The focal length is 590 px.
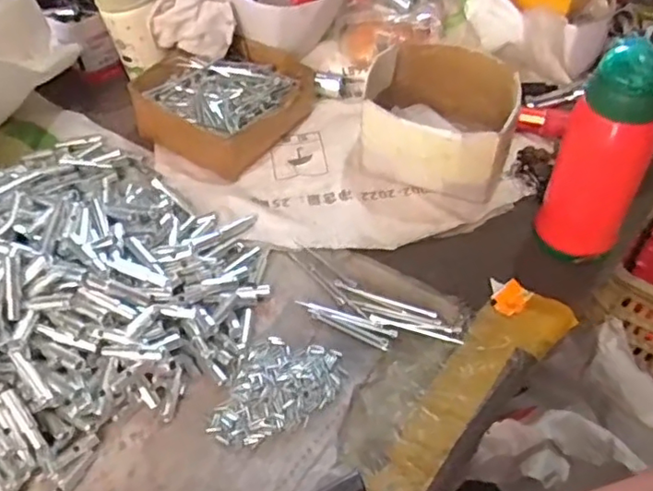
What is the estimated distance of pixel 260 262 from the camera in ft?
1.998

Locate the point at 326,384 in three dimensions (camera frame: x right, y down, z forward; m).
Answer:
(0.001, 0.121, 0.507)

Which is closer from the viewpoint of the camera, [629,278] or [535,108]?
[535,108]

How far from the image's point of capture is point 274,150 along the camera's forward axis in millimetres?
740

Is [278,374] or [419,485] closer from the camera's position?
[419,485]

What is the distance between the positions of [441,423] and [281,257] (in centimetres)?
23.8

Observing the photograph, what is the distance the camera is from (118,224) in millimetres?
568

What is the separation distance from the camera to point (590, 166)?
539 millimetres

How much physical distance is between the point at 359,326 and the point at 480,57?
1.174 ft

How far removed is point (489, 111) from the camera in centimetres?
74.0

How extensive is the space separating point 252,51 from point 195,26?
0.256 feet

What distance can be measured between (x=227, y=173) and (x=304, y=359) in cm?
26.0

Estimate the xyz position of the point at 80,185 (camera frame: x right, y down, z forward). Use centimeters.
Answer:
(-25.5, -6.0, 64.6)

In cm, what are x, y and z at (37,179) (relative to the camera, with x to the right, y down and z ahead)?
(-29.0, -6.4, 62.7)

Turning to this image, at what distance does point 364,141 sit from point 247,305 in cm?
23.7

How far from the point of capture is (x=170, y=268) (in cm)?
54.6

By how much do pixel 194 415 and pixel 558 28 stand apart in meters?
0.613

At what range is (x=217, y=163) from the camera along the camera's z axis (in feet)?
2.246

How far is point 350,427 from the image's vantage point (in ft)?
1.582

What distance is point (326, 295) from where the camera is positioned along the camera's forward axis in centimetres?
58.2

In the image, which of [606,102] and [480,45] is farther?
[480,45]

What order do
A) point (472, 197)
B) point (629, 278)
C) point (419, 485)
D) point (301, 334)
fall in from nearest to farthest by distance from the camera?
point (419, 485) < point (301, 334) < point (472, 197) < point (629, 278)

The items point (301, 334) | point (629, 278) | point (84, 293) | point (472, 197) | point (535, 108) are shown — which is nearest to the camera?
point (84, 293)
